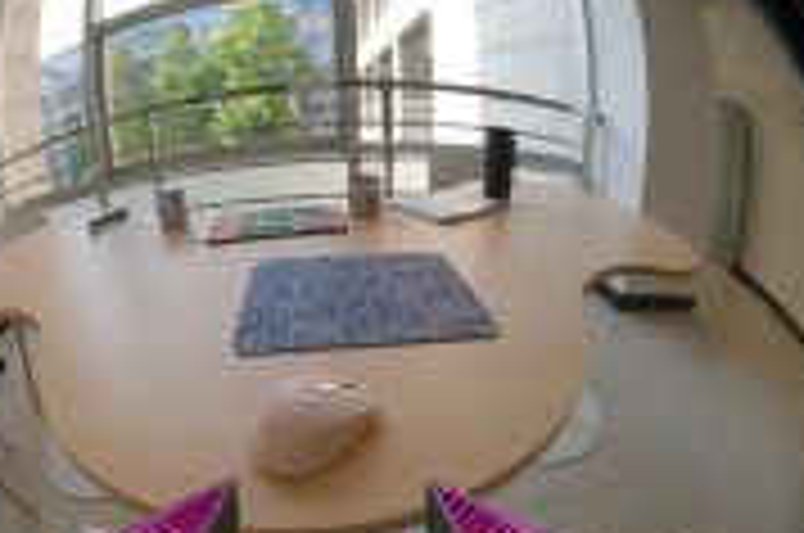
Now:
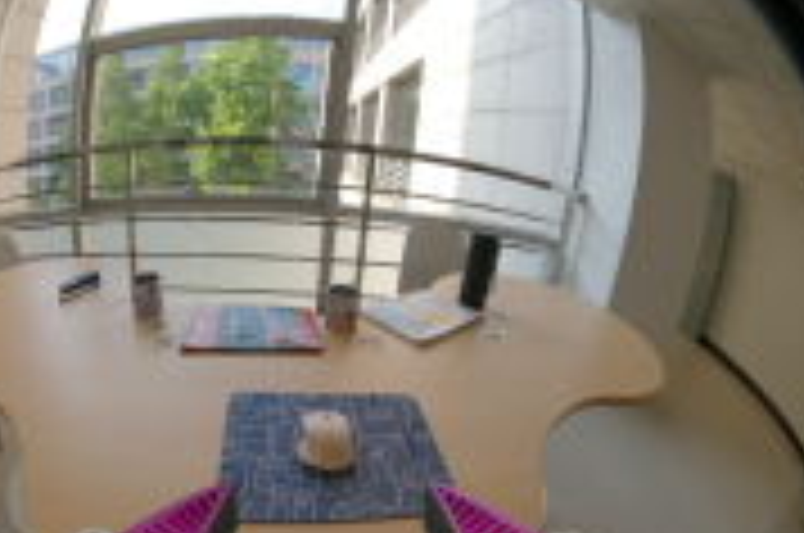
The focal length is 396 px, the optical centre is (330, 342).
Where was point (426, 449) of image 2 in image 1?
[458, 289]
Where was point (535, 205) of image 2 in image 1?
[556, 128]
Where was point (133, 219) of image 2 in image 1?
[158, 178]
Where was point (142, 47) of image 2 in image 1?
[146, 22]
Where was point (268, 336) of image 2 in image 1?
[293, 224]
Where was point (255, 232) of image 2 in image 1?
[281, 176]
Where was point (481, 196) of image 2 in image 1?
[502, 121]
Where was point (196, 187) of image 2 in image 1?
[219, 142]
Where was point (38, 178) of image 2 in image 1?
[57, 154]
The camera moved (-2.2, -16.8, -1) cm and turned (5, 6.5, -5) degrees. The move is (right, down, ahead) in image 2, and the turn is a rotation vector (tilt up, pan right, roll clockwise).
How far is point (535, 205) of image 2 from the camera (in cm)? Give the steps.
In image 1: (556, 128)
Lens distortion: too large to triangulate
Estimated depth ≈ 230.4 cm
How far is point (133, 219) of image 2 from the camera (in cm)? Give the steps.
In image 1: (158, 178)
Lens distortion: too large to triangulate
Estimated depth ≈ 200.0 cm
